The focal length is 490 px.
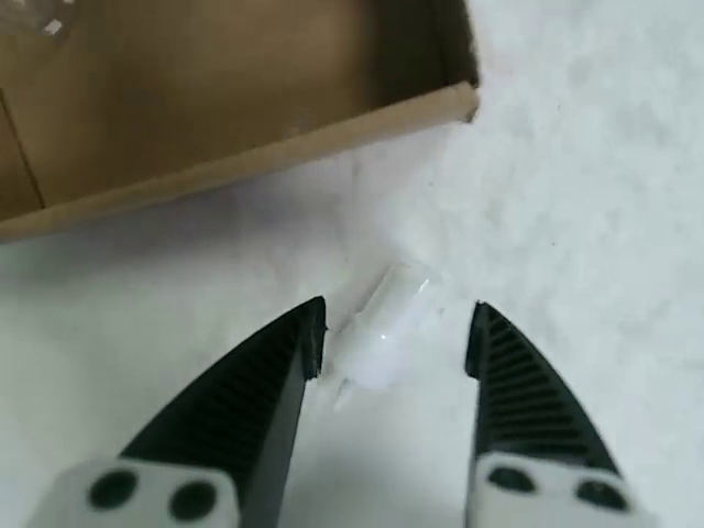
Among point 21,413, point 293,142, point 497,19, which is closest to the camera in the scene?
point 293,142

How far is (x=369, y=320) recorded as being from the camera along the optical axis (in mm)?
172

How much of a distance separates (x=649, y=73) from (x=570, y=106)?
0.075 ft

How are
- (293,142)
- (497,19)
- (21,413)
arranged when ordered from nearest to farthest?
(293,142) → (497,19) → (21,413)

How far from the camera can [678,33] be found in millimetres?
140

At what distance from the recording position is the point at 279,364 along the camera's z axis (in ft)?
0.356

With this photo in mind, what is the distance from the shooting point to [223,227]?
173 mm

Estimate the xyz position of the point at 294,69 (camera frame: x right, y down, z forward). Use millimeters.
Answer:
(-21, -61, 155)

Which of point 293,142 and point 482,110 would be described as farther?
point 482,110

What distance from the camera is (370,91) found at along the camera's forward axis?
0.503 feet

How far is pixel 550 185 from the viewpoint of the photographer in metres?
0.153

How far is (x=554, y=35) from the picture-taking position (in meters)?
0.145

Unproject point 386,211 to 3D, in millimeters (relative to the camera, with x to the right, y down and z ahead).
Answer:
(8, -17, 163)

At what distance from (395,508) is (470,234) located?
105 millimetres

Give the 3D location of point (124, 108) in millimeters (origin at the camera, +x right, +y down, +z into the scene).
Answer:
(-79, -52, 166)

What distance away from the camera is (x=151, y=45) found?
16.0 centimetres

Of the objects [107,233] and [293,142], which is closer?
[293,142]

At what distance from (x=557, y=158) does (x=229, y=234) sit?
0.110 meters

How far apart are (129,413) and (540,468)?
168mm

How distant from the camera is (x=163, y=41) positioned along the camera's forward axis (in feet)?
0.523

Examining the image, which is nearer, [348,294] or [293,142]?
[293,142]

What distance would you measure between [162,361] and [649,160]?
178mm

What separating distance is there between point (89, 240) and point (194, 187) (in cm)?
9.2
